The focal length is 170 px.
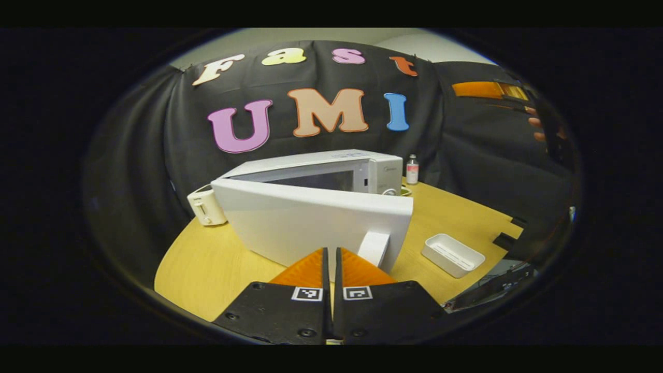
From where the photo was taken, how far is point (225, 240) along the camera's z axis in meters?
0.407

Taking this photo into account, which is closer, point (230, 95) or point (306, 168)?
point (306, 168)

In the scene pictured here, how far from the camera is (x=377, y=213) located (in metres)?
0.145

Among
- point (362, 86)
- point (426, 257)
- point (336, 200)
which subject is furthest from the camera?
point (362, 86)

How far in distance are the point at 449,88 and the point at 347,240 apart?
1096mm

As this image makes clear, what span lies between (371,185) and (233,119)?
25.20 inches

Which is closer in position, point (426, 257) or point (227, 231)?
point (426, 257)

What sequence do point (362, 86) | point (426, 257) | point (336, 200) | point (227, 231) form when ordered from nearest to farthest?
point (336, 200), point (426, 257), point (227, 231), point (362, 86)

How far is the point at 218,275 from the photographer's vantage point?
26.5cm

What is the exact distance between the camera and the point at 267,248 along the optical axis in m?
0.292

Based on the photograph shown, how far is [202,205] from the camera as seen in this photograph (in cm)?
44.6

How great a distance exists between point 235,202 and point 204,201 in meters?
0.347

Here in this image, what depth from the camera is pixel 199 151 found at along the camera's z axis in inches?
21.61

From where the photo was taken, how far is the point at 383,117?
726 mm

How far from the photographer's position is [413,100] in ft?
2.230

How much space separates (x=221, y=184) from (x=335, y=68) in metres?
0.761

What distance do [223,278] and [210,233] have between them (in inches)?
10.30

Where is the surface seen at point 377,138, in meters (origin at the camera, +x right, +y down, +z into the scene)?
(0.233, -0.305, 0.779)

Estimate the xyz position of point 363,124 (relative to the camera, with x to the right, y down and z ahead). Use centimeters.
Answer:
(15.1, -36.3, 71.6)

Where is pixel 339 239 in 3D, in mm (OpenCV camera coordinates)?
(8, 63, 182)

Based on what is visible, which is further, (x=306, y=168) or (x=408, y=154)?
(x=408, y=154)

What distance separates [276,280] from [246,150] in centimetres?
69.2

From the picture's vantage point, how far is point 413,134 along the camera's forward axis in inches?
29.64
